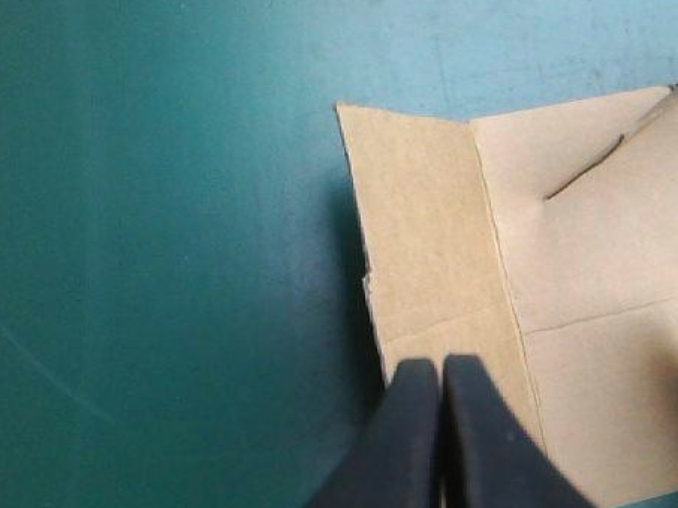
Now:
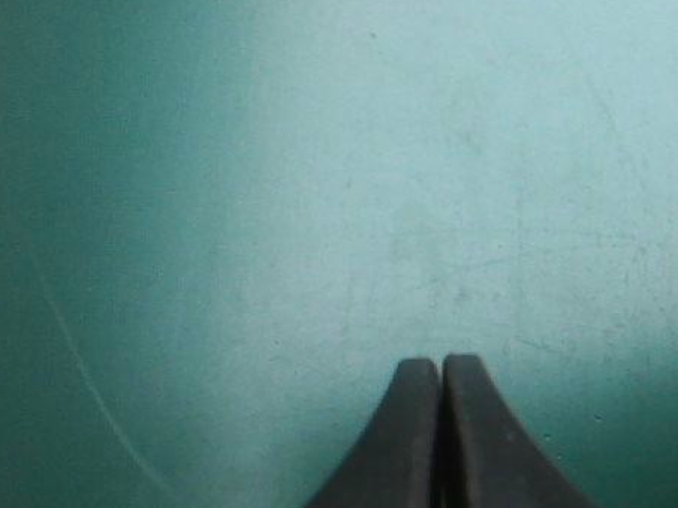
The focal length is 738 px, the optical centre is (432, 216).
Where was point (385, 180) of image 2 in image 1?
[276, 48]
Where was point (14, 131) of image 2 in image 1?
out of view
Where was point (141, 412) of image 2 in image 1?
[62, 337]
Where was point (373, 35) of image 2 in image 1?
out of view
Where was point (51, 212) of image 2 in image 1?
out of view
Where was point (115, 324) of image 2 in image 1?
[15, 256]
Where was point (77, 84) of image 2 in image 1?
out of view
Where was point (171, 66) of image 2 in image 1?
out of view
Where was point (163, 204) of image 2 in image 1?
[36, 125]
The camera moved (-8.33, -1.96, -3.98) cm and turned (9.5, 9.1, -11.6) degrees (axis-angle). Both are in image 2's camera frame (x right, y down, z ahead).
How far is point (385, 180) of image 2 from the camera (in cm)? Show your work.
Match in image 1: (276, 48)
Lens distortion: small
Without the rotation = (276, 48) rotated by (-9.5, -9.1, 11.6) degrees = (181, 128)
Parallax in x = 181 - 385 = -204 px
Pixels from centre = 181 - 432 = -251 px
Depth = (focal length * move right - pixels from centre * move ahead) / parallax = (738 * (-8.33) - (-251) * (-3.98)) / (-204) = (-6147.54 - 998.98) / (-204) = -7146.52 / (-204) = 35.0 cm
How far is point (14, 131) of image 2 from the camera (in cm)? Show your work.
Match in image 1: out of view, so can't triangulate
Estimated depth ≈ 29.8 cm
